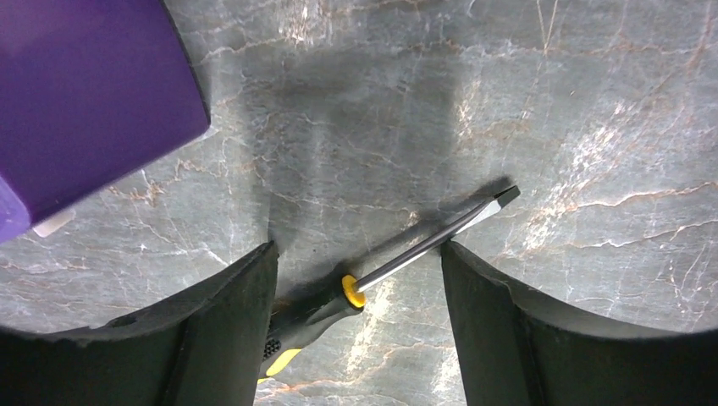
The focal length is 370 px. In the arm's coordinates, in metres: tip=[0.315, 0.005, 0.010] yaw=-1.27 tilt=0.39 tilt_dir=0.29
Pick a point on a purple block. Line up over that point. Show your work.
Purple block: at (85, 93)
Spot straight below the gripper: (360, 247)
Offset right in the image ≈ -0.059 m
Offset up in the image ≈ 0.071 m
Image right, in the arm's axes = (cos(yaw), sin(yaw)) = (cos(-1.27), sin(-1.27)) = (0.296, -0.955)
Image up, in the arm's axes = (-sin(yaw), cos(yaw)) = (0.955, 0.296)
Move = offset right × image right + offset up × image up = -0.059 × (0.296, -0.955) + 0.071 × (0.955, 0.296) = (0.050, 0.077) m
Target = tip + move = (0.315, 0.005) + (0.050, 0.077) = (0.365, 0.082) m
Distance to move = √(0.050² + 0.077²) = 0.092 m
Already lined up (within 0.02 m)? 0.092 ≥ 0.02, so no
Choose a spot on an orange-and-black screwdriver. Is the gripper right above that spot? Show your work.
Orange-and-black screwdriver: at (310, 316)
Spot straight below the gripper: (360, 247)
Offset right in the image ≈ -0.021 m
Offset up in the image ≈ -0.025 m
Image right, in the arm's axes = (cos(yaw), sin(yaw)) = (cos(-1.27), sin(-1.27)) = (0.296, -0.955)
Image up, in the arm's axes = (-sin(yaw), cos(yaw)) = (0.955, 0.296)
Move = offset right × image right + offset up × image up = -0.021 × (0.296, -0.955) + (-0.025) × (0.955, 0.296) = (-0.030, 0.013) m
Target = tip + move = (0.315, 0.005) + (-0.030, 0.013) = (0.285, 0.018) m
Distance to move = √((-0.030)² + 0.013²) = 0.033 m
Lined up (within 0.02 m)? 0.033 ≥ 0.02, so no
